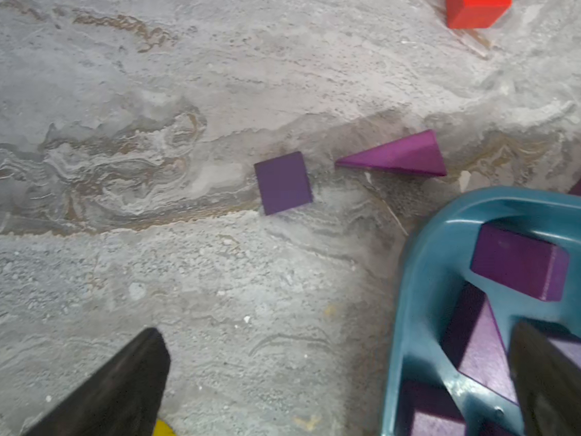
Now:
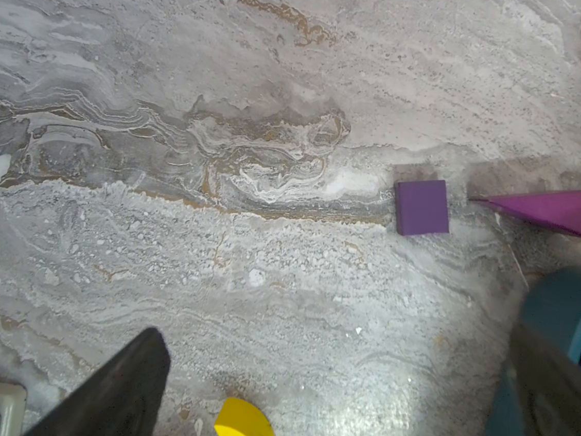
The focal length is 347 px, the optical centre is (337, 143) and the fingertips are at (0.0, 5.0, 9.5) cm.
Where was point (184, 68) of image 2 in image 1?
[31, 101]
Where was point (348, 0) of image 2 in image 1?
out of view
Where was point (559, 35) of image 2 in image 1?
out of view
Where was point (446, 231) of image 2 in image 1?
[313, 201]
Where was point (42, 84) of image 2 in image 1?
out of view
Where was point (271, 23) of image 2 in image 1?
[111, 36]
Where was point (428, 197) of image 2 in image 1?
[285, 171]
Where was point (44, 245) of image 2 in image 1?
out of view
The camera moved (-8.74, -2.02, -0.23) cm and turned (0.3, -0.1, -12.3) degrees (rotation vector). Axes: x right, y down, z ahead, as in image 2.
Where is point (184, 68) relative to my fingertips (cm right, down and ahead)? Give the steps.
Same point in image 1: (31, 101)
Lens distortion: small
With the camera's turn undone = (31, 101) rotated by (-0.3, 0.1, 12.3) degrees = (48, 39)
Parallax in x = 48 - 184 = -136 px
Pixels from centre = 48 - 337 = -289 px
Depth = (focal length · move right - pixels from centre · move ahead) / parallax = (347 · (-8.74) - (-289) · (-0.23)) / (-136) = (-3032.78 - 66.47) / (-136) = -3099.25 / (-136) = 22.8 cm
Right of the camera ≈ -10.1 cm
Down from the camera ≈ -4.7 cm
From the fingertips = (right, down, depth) - fingertips = (-10.1, -4.7, 22.8) - (0.0, 5.0, 9.5) = (-10.1, -9.7, 13.3) cm
Between the fingers? no
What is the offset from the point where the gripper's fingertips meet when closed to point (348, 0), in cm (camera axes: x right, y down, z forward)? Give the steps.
Same point in image 1: out of view, so can't triangulate
Depth ≈ 23.4 cm
Right of the camera ≈ 0.7 cm
Down from the camera ≈ -9.1 cm
From the fingertips = (right, down, depth) - fingertips = (0.7, -9.1, 23.4) - (0.0, 5.0, 9.5) = (0.7, -14.1, 13.9) cm
Between the fingers? no
